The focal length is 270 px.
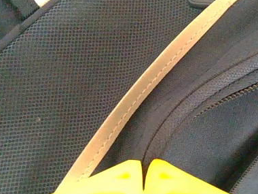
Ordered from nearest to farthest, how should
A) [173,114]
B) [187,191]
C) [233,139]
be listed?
[187,191], [173,114], [233,139]

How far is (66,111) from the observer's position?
14.9cm

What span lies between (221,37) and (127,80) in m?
0.057

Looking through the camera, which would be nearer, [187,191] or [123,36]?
[187,191]

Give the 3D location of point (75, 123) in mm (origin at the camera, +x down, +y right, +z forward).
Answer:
(14, -30, 149)

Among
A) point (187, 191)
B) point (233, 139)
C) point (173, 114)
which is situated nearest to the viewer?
point (187, 191)

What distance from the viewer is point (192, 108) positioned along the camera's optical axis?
3.91 inches

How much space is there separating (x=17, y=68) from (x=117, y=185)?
0.104 meters

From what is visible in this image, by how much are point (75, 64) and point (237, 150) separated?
0.341ft

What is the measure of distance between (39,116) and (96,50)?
0.049 meters

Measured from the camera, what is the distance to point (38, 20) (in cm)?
15.4

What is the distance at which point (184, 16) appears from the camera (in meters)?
0.158

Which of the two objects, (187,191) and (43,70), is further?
(43,70)

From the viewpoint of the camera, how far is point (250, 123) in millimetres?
145

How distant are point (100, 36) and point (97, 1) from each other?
2.2cm

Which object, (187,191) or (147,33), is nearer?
(187,191)

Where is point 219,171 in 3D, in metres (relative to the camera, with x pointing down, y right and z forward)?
(0.041, 0.050, 0.144)

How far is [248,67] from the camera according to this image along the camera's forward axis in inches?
3.86

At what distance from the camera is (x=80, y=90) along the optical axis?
15.1 centimetres

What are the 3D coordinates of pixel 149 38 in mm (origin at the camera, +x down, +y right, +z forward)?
(-35, 12, 156)

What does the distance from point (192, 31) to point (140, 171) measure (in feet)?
0.248

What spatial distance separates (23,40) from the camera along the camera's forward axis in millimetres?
151

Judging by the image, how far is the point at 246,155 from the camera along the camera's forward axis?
5.79 inches
